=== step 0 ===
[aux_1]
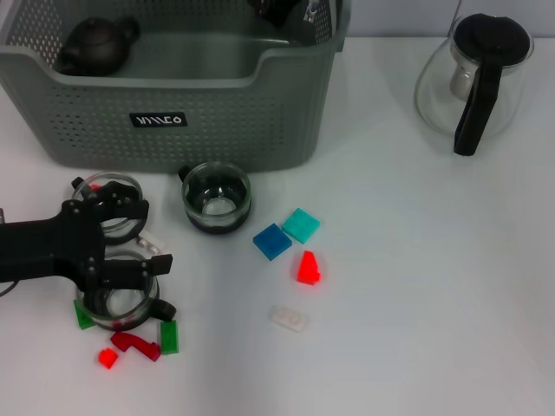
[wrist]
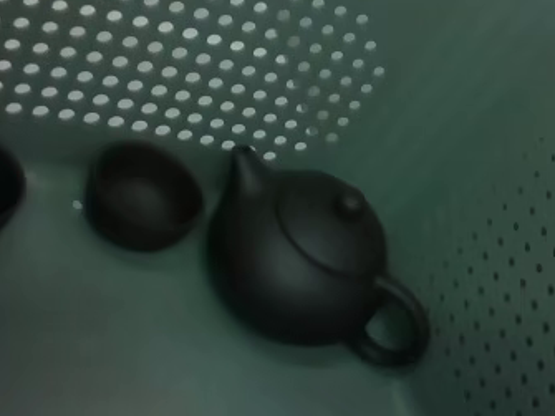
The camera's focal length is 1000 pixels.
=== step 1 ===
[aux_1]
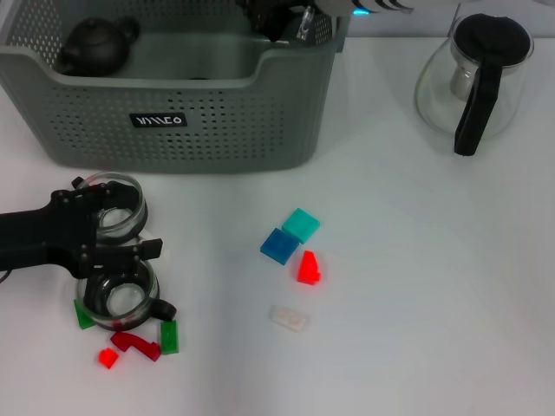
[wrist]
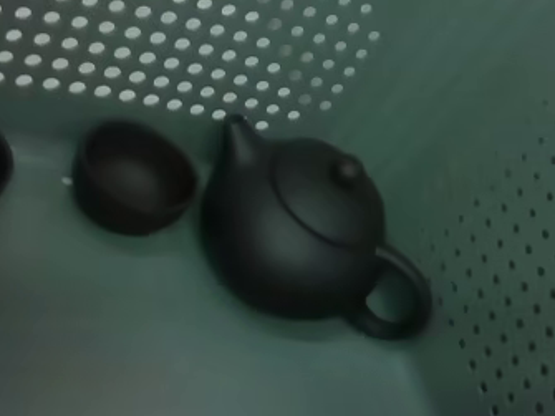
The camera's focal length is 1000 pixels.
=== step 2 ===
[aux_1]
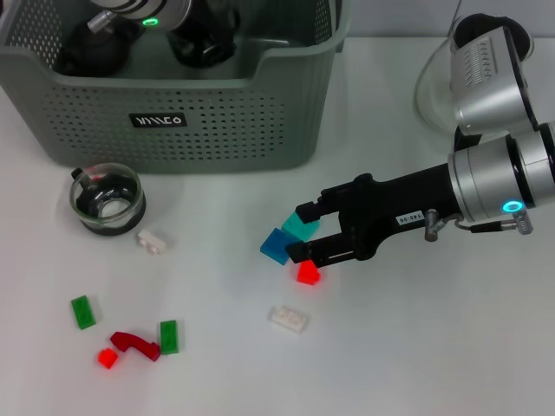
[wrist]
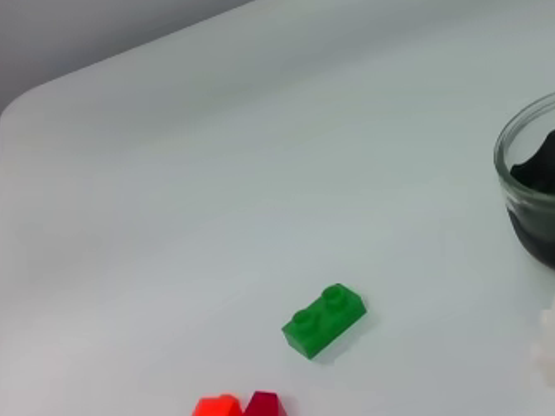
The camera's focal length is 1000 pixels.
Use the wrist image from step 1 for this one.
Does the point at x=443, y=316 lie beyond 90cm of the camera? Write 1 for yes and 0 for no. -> 0
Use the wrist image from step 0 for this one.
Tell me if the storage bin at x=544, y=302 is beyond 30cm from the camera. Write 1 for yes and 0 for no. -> 1
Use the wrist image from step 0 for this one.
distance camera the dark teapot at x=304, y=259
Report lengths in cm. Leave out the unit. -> 40.9
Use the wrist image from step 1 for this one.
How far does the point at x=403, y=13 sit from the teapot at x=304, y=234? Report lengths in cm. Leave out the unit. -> 10.2
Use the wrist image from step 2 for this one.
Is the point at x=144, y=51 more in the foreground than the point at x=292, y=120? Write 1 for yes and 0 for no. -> 0
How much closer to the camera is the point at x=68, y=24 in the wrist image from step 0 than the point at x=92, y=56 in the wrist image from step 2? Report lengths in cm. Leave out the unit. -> 33.7
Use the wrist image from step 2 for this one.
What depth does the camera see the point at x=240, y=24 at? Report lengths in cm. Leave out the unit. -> 66.1
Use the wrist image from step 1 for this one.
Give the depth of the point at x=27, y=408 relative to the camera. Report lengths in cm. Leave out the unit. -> 33.6
